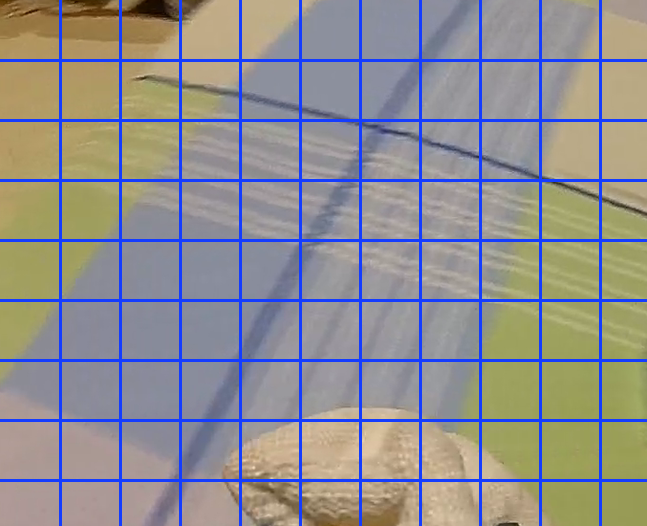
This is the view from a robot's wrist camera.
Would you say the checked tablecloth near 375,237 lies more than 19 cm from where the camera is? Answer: yes
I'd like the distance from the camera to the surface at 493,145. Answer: 30.6 cm
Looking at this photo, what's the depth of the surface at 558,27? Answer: 37.7 cm
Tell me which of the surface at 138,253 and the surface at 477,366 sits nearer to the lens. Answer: the surface at 477,366
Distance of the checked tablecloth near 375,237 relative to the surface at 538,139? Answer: 9.8 cm
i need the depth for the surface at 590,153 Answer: 30.3 cm
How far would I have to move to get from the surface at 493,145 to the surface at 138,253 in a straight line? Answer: 15.7 cm
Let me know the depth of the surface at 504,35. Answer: 36.8 cm
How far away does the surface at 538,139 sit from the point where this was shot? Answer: 30.9 cm
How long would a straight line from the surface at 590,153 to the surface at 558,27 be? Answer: 11.4 cm
